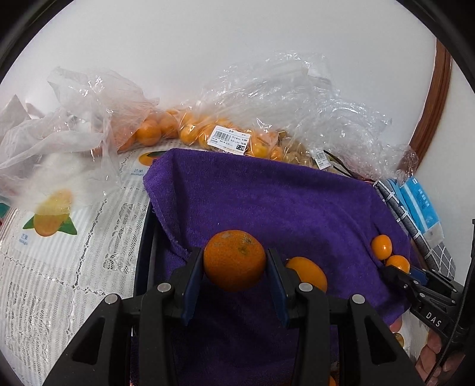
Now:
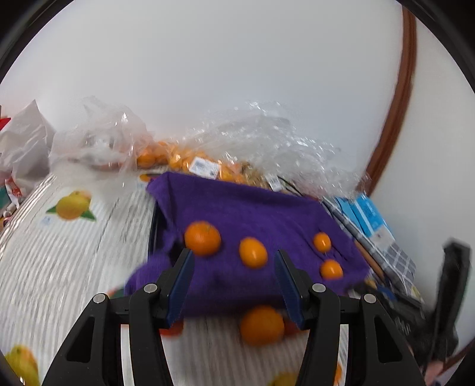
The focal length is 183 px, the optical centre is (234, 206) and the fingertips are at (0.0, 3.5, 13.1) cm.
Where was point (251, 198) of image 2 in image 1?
[292, 181]
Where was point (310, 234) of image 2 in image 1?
[366, 231]
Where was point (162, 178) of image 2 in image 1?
[165, 159]
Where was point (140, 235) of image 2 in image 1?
[133, 254]
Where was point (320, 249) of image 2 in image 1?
[378, 254]
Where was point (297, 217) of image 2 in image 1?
[349, 206]
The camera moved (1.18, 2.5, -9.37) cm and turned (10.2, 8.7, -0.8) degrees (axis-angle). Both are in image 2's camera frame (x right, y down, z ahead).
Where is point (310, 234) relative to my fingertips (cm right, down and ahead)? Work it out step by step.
In image 1: (366, 231)
Lens distortion: too large to triangulate
Estimated depth ≈ 31.6 cm
Right of the camera ≈ 14.1 cm
Down from the camera ≈ 5.2 cm
Offset = (right, down, depth) − fingertips = (14.1, 5.2, 31.6) − (0.0, 3.5, 13.1) = (14.1, 1.7, 18.5) cm
Between the fingers? no
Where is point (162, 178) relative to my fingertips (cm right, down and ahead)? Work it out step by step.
In image 1: (165, 159)
Lens distortion: small
Corrected for the turn = (165, 159) rotated by (-10.2, -8.7, 0.8) degrees = (134, 189)
Shift in x = 134 − 162 = -28 px
Pixels from centre = 134 − 234 = -100 px
Depth = (focal length × move right − pixels from centre × move ahead) ÷ shift = (183 × 1.18 − (-100) × (-9.37)) ÷ (-28) = (215.94 − 937) ÷ (-28) = -721.06 ÷ (-28) = 25.8 cm
Right of the camera ≈ -10.9 cm
Down from the camera ≈ -4.2 cm
Offset = (right, down, depth) − fingertips = (-10.9, -4.2, 25.8) − (0.0, 3.5, 13.1) = (-10.9, -7.7, 12.7) cm
Between the fingers? no
